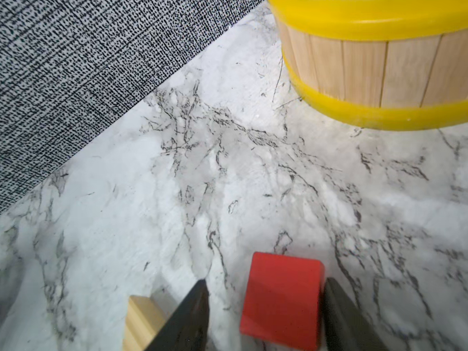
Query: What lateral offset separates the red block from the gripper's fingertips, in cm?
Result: Right 0.7 centimetres
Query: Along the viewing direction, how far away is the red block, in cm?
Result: ~8.8 centimetres
